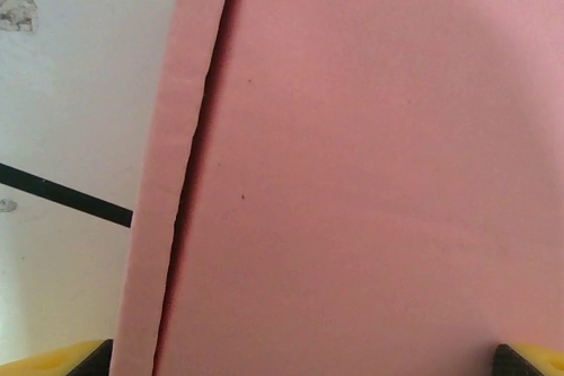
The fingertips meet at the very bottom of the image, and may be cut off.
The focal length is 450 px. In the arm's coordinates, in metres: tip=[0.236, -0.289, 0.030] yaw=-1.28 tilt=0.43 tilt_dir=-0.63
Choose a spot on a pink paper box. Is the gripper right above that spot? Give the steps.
Pink paper box: at (416, 113)
Spot straight below the gripper: (305, 361)
Error right in the picture ~ 0.029 m
Error up in the picture ~ 0.051 m
Picture right, in the arm's axes = (cos(yaw), sin(yaw)) = (cos(-1.28), sin(-1.28)) = (0.287, -0.958)
Picture up, in the arm's axes = (-sin(yaw), cos(yaw)) = (0.958, 0.287)
Move = error right * picture right + error up * picture up = 0.029 * (0.287, -0.958) + 0.051 * (0.958, 0.287) = (0.057, -0.013) m
Target = tip + move = (0.236, -0.289) + (0.057, -0.013) = (0.293, -0.302) m
Distance to move = sqrt(0.057**2 + (-0.013)**2) = 0.058 m
Lined up (within 0.02 m)? 0.058 >= 0.02, so no
